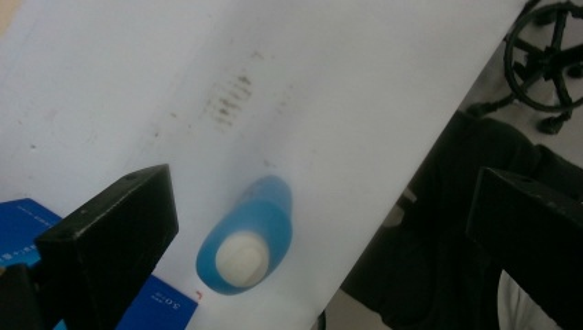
<question>Along the viewing direction, how far away is the blue box at pixel x=161, y=310? No need to be exact.</question>
<answer>327 mm</answer>
<question>Tell me the distance from the viewpoint to the white cap. No need to be exact.</question>
<answer>177 mm</answer>
<question>What's the actual width across the white cap? No need to be exact.</question>
<answer>31 mm</answer>
